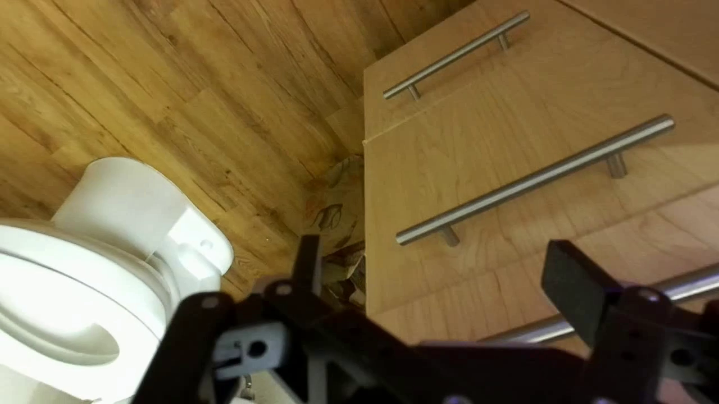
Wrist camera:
Is it the case that the toilet at (84, 302) lies farther from the camera than pixel (136, 46)? (Y/N)
Answer:
N.
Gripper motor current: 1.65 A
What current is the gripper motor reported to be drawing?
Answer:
The gripper motor is drawing 1.65 A.
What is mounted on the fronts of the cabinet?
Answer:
Metal bar handles are mounted on the cabinet fronts.
Where along the depth axis is pixel (132, 95), counting from the camera? Use a full sentence.
Answer:
Pixel (132, 95) lies at roughly 95.3 centimeters from the camera.
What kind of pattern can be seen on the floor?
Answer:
wood grain in planks
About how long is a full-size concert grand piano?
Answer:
A full-size concert grand piano is about 2.7 metres long.
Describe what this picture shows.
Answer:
A black gripper is in a bathroom with a white toilet, a plank floor and a pale wooden cabinet with metal bar handles.
